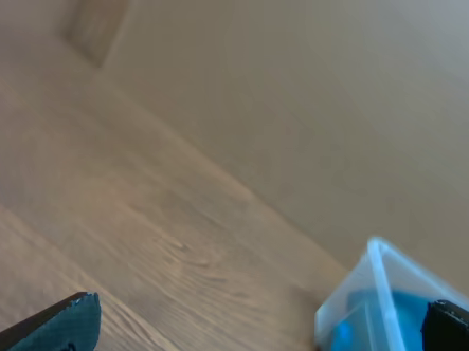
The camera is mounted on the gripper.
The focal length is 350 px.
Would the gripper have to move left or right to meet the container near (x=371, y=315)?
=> Right.
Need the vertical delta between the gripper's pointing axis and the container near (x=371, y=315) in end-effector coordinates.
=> 0.200 m down.
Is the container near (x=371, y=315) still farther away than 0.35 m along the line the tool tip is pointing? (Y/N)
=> N.
